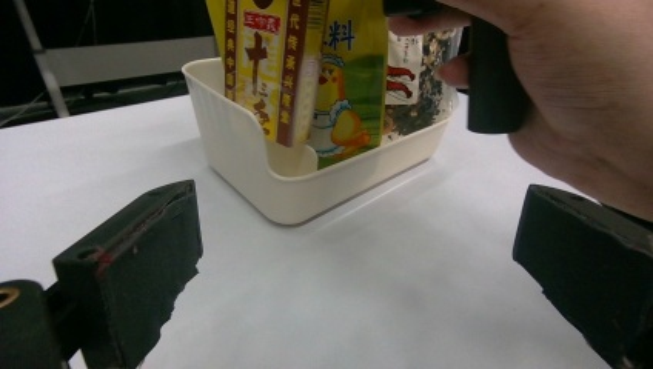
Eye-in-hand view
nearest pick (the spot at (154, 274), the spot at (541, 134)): the spot at (154, 274)
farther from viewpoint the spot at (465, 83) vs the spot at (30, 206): the spot at (30, 206)
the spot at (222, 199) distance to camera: 27.7 cm
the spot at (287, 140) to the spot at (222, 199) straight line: 9.1 cm
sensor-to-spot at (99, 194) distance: 26.7 cm
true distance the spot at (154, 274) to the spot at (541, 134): 16.0 cm
